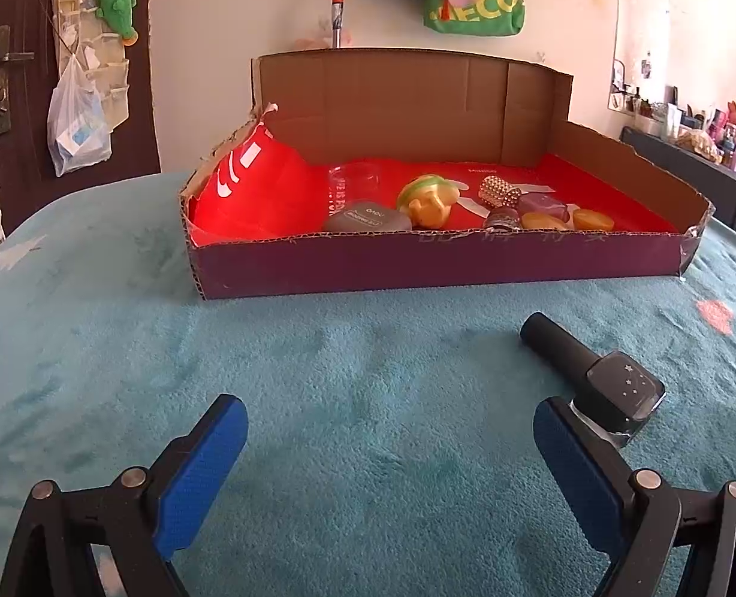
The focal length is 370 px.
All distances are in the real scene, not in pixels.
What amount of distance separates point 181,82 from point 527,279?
1383 mm

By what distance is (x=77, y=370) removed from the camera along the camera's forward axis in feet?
0.49

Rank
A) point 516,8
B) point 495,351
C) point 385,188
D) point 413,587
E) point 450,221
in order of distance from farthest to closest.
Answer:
point 516,8 > point 385,188 > point 450,221 > point 495,351 > point 413,587

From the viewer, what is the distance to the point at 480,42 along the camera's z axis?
1.00 m

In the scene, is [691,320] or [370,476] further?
[691,320]

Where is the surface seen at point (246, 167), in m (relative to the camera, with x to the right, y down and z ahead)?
(-0.105, -0.111, 0.291)

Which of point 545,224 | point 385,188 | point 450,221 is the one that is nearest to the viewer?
point 545,224

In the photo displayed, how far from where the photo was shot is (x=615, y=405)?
0.377 ft

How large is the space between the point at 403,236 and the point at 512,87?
32.7 cm

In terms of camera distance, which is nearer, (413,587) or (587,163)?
(413,587)

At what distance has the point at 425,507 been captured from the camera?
0.350 ft

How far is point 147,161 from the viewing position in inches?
44.36

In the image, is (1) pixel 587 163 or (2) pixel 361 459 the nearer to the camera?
(2) pixel 361 459

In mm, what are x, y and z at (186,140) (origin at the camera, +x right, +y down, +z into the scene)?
(-695, -592, 1187)

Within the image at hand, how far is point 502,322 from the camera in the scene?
0.19m

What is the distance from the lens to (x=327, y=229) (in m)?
0.23

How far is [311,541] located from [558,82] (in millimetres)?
490

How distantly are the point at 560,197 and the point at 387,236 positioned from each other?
0.899 ft

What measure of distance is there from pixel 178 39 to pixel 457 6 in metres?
0.95

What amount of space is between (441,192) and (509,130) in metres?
0.24

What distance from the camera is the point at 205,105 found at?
43.84 inches

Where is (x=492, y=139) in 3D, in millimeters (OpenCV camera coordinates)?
(149, -194, 402)

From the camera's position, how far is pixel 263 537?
3.80 inches
